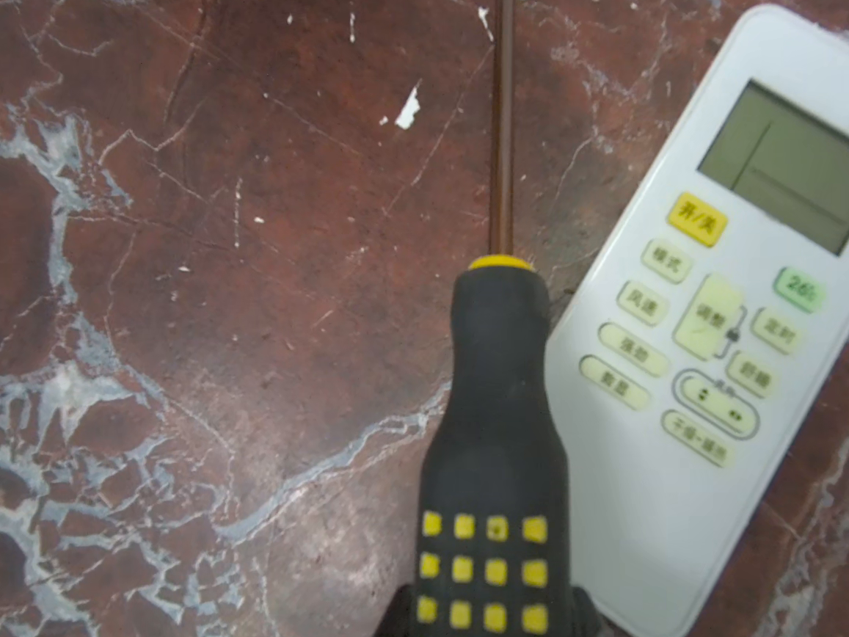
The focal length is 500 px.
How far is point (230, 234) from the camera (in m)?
0.14
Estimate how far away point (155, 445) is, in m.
0.13
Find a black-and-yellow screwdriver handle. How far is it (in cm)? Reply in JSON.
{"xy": [489, 629], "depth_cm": 6.6}
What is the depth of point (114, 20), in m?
0.14
